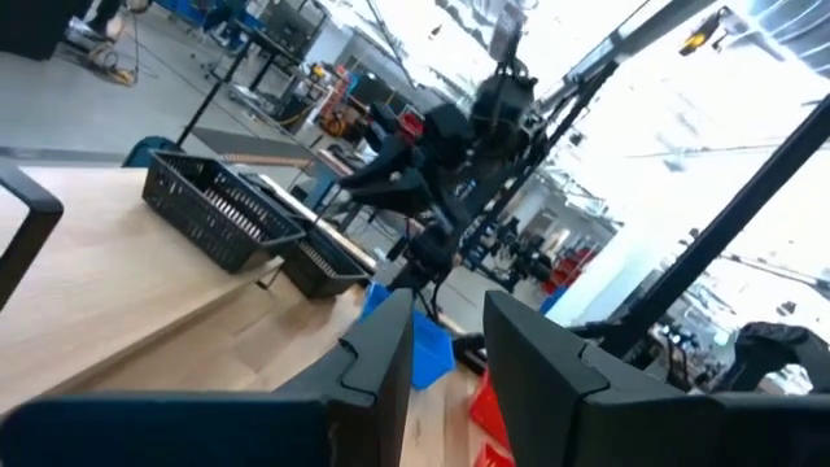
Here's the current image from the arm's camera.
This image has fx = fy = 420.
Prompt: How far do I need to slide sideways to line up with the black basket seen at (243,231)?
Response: I'd say 19.2 cm to the left.

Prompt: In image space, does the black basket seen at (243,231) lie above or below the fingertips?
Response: The black basket seen at (243,231) appears above the fingertips in the photo.

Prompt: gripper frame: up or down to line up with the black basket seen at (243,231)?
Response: You'd move down.

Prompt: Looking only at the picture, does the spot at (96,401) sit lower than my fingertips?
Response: Yes.

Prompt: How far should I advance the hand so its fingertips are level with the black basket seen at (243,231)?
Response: Roughly 31.3 cm ahead of the tips.

